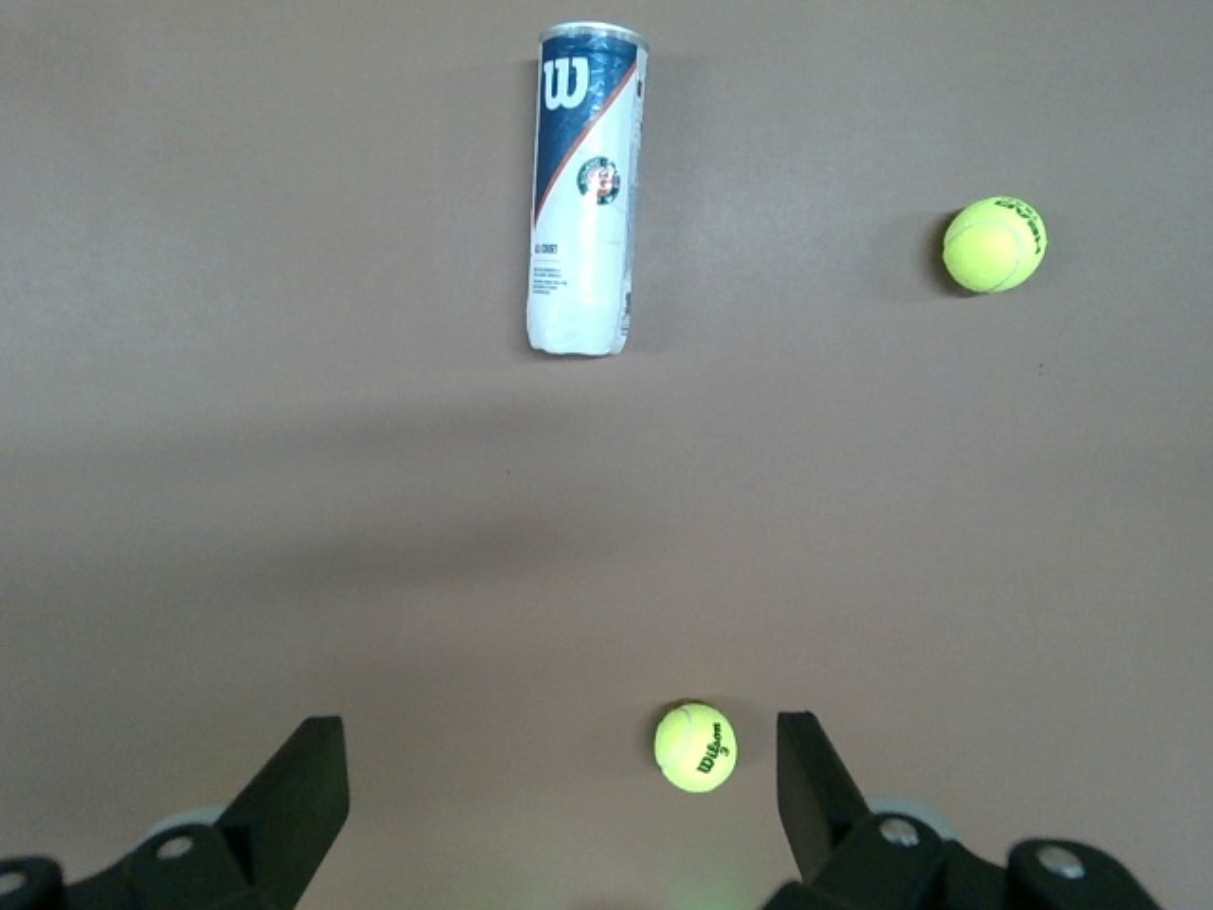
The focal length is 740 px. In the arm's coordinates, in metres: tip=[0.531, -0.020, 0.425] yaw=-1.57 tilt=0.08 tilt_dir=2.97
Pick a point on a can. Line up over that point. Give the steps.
Can: pixel (592, 61)
Where the gripper would land: (599, 430)
Offset right in the picture ≈ 0.001 m
Offset up in the picture ≈ 0.250 m
Picture right, in the arm's axes = (cos(yaw), sin(yaw)) = (cos(-1.57), sin(-1.57)) = (0.001, -1.000)
Picture up, in the arm's axes = (-sin(yaw), cos(yaw)) = (1.000, 0.001)
Move = offset right × picture right + offset up × picture up = 0.001 × (0.001, -1.000) + 0.250 × (1.000, 0.001) = (0.250, -0.001) m
New position = tip + move = (0.531, -0.020) + (0.250, -0.001) = (0.781, -0.021) m
Length of the move = √(0.250² + (-0.001)²) = 0.250 m
Lined up to begin with (within 0.02 m)? 0.250 ≥ 0.02, so no
